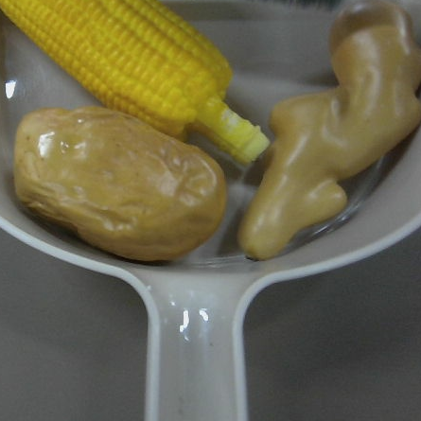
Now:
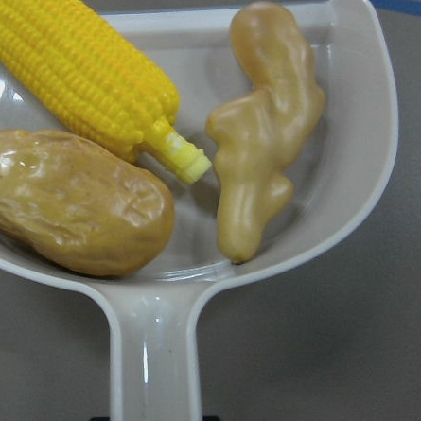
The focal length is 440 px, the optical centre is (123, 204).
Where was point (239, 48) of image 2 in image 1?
moved
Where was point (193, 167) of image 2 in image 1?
moved
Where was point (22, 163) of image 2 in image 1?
moved
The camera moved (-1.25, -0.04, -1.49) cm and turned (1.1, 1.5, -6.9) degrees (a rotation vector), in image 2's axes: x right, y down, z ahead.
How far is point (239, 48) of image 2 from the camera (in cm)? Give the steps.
Match in image 1: it moved, so can't triangulate
Depth by eye ≈ 21.4 cm
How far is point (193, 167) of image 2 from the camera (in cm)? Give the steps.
Match in image 1: it moved, so can't triangulate
Depth by eye ≈ 20.6 cm
